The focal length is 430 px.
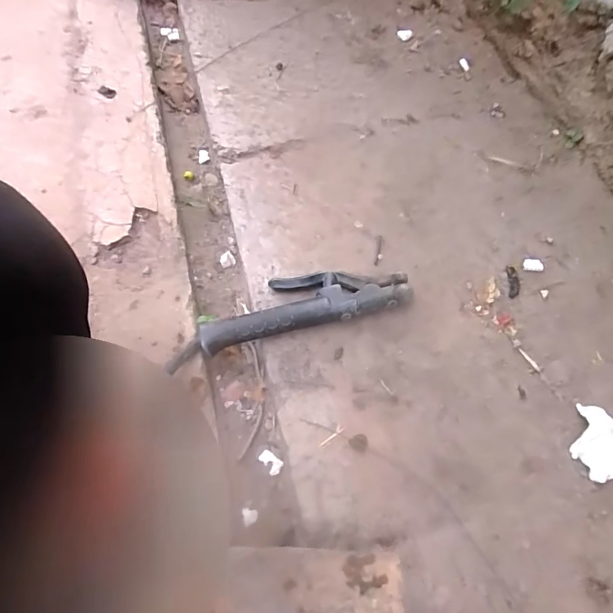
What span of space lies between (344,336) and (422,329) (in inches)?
4.23

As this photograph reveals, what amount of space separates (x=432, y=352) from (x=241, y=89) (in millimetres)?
595

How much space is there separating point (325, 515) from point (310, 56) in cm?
82.0

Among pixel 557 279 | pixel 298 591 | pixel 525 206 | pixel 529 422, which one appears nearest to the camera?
pixel 298 591

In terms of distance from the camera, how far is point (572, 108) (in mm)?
704

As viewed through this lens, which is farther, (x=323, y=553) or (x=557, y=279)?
(x=557, y=279)

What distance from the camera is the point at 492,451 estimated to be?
0.517m

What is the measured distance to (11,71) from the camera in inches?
33.78

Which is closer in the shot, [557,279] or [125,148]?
[557,279]

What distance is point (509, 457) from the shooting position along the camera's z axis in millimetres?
514

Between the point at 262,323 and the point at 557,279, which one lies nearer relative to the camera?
the point at 262,323

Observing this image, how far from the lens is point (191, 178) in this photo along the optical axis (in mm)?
764

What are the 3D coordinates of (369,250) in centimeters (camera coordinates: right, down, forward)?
(9.5, -8.5, 64.8)

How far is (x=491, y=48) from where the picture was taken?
32.75 inches

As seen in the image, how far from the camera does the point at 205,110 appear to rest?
2.581ft

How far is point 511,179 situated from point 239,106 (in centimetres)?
49.5

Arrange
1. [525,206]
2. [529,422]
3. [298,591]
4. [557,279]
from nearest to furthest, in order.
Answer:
[298,591] → [529,422] → [557,279] → [525,206]

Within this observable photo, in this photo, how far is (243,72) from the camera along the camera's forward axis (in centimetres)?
81.8

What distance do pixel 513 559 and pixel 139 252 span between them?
63.1 cm

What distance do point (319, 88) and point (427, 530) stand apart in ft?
2.480

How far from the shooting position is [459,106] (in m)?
0.798

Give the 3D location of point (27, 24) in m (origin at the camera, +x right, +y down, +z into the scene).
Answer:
(-0.611, -0.619, 0.934)

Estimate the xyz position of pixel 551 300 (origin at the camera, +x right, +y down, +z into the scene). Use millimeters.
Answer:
(350, -8, 609)
